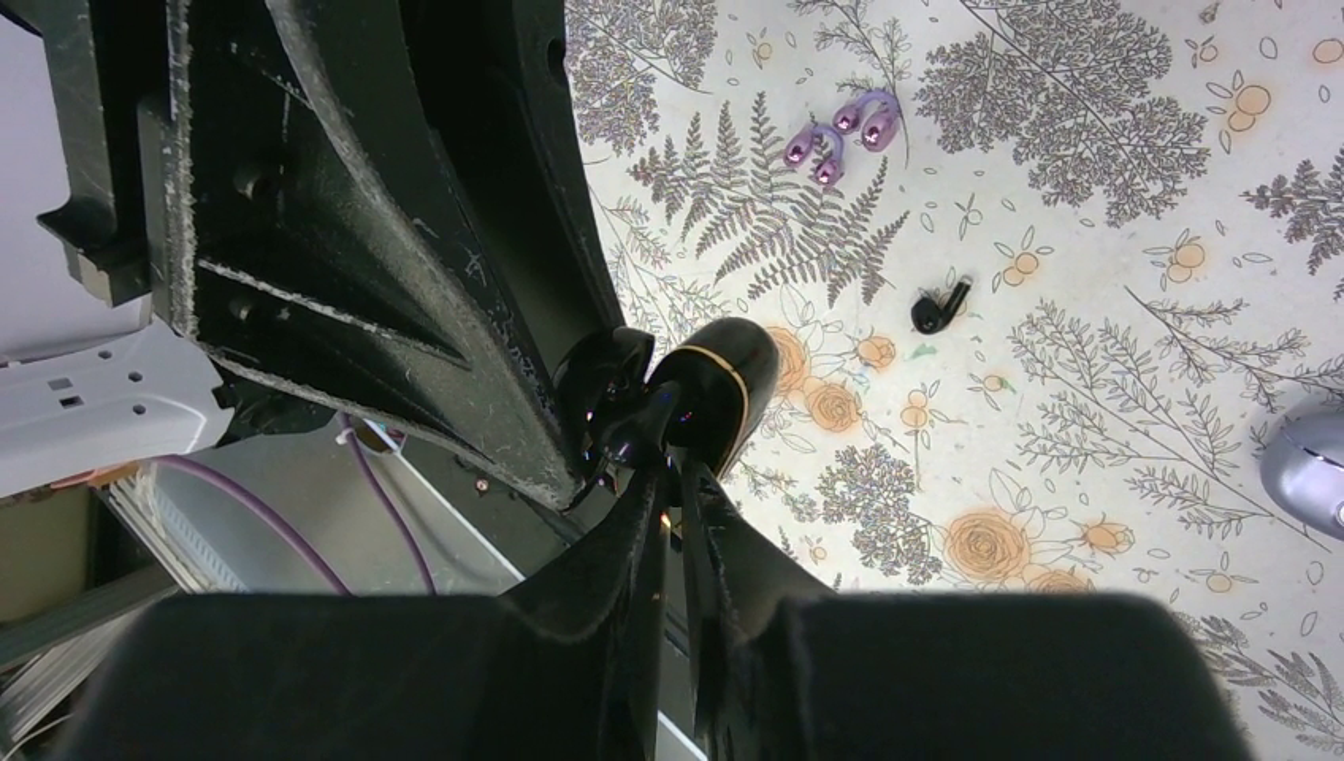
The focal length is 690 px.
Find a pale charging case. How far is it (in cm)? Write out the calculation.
Position in the image: (1308, 470)
Edge pixels: (1301, 417), (1301, 520)
Span in the image = 520 - 417 = 103 px
Physical span ~ 4.1 cm
Distance from the camera = focal length * physical span / span in the image = 690 * 4.1 / 103 = 27.5 cm
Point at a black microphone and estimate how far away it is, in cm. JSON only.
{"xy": [726, 393], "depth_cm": 14.0}
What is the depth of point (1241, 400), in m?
0.287
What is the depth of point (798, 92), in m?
0.338
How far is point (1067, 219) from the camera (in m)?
0.299
